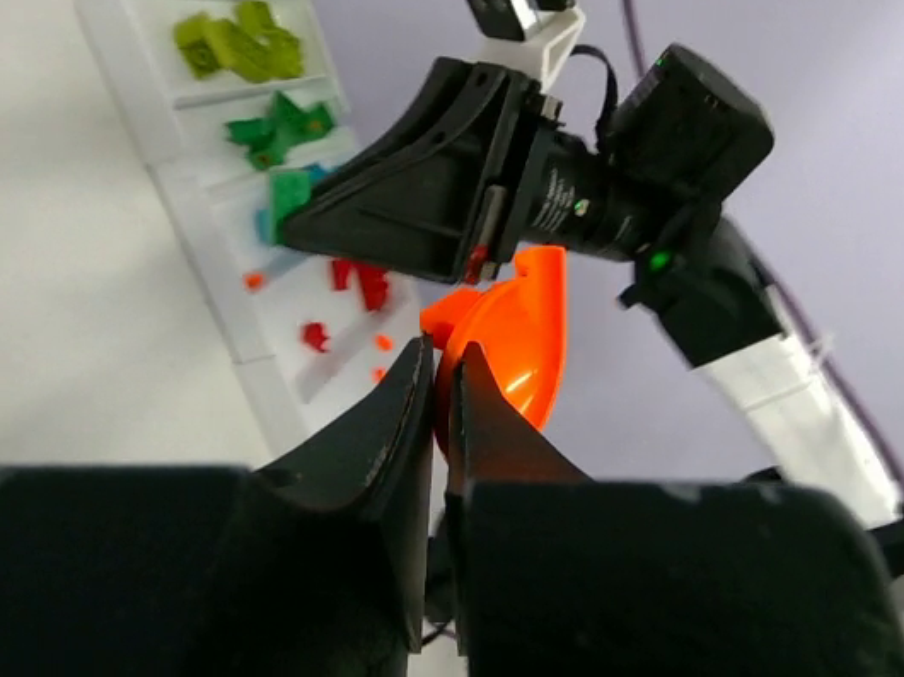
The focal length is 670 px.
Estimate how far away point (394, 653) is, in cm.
7.4
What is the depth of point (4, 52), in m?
0.412
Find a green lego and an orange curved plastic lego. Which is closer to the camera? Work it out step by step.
Green lego: pixel (191, 41), depth ≈ 55.0 cm
Orange curved plastic lego: pixel (514, 318), depth ≈ 15.5 cm
Depths: 15.5 < 55.0
Answer: orange curved plastic lego
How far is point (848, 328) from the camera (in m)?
0.726
